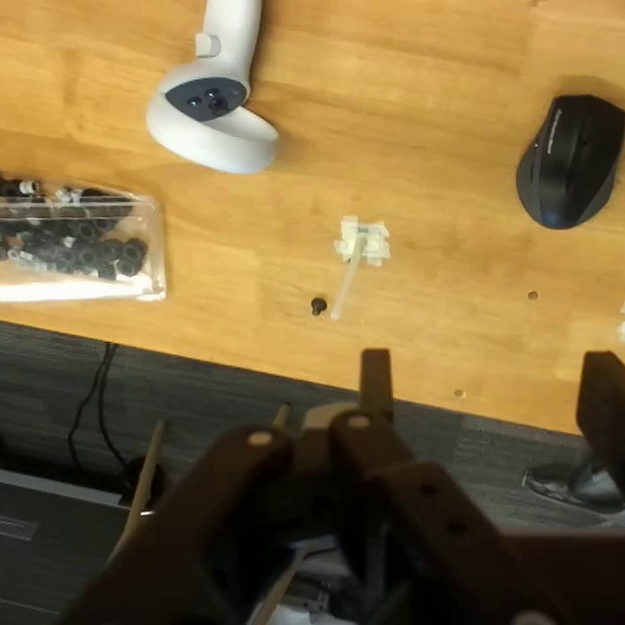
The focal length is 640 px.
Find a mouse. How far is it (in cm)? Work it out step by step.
Pixel: (571, 157)
Edges: (541, 225), (604, 100)
Size in the image = √((604 − 541)² + (225 − 100)²) = 140 px
Actual size ≈ 9.8 cm
Depth = focal length × actual size ÷ size in the image = 640 × 9.8 ÷ 140 = 44.8 cm
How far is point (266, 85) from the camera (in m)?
0.492
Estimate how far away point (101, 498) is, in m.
1.885
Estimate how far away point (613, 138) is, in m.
0.455
